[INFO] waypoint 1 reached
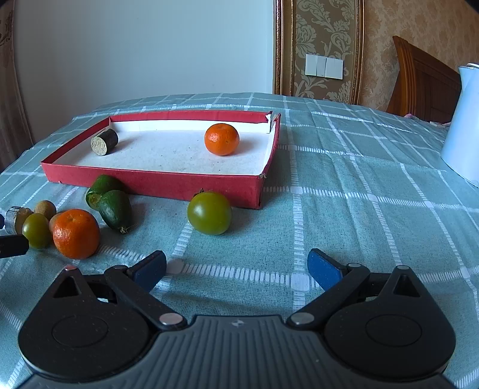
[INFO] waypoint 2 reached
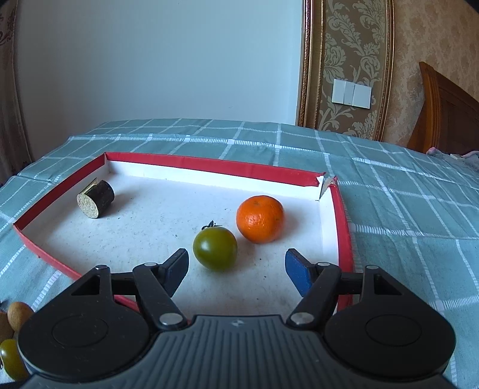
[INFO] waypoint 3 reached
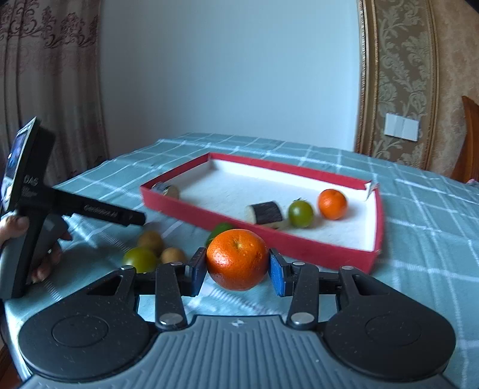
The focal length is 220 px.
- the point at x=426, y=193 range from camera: 14.8 inches
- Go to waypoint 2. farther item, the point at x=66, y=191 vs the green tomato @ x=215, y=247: The point at x=66, y=191
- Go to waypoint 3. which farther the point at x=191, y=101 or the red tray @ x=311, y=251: The point at x=191, y=101
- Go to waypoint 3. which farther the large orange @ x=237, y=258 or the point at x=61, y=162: The point at x=61, y=162
